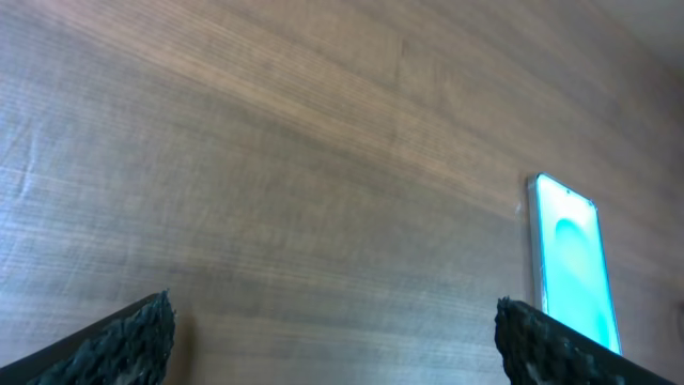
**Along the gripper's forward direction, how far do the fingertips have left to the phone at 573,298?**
approximately 4 in

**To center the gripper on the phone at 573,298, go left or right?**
right

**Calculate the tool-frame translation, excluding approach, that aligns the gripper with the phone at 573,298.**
right: 6 in and down: 3 in

